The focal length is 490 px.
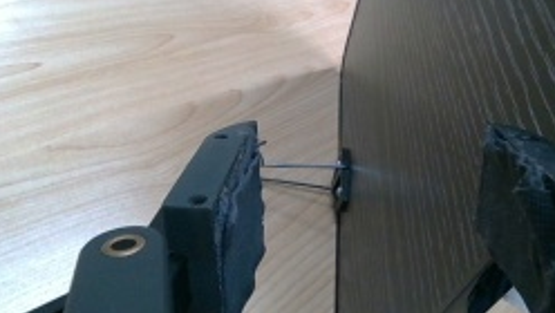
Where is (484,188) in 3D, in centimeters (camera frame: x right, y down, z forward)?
(4.3, 0.7, 9.6)

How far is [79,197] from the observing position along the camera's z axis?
0.26 m

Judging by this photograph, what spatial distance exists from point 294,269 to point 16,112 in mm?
178

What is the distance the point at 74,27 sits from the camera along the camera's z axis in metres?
0.33

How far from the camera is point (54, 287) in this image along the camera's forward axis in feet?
0.77

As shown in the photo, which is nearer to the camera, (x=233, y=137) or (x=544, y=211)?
(x=544, y=211)

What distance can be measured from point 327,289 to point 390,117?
117 millimetres

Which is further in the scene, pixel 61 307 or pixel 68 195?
pixel 68 195

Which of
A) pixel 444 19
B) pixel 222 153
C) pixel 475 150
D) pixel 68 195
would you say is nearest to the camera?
pixel 222 153

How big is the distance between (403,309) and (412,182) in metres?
0.05

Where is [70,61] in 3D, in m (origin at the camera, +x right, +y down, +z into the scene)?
(-0.127, -0.059, 0.313)

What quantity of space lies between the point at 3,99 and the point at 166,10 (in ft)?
0.48

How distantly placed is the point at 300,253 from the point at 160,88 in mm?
144

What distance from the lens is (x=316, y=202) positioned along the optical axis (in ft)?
1.09

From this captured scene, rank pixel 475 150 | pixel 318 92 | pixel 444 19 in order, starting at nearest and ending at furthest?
pixel 475 150 → pixel 444 19 → pixel 318 92

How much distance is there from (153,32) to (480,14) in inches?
10.32

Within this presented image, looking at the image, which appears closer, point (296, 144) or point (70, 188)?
point (70, 188)

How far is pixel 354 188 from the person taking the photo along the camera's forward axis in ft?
0.98

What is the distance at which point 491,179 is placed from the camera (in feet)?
0.30

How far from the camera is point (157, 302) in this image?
0.205 ft

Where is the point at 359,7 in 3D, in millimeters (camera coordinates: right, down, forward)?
(68, -122, 394)

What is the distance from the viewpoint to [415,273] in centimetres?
17.4

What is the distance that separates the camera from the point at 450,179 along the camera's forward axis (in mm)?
156
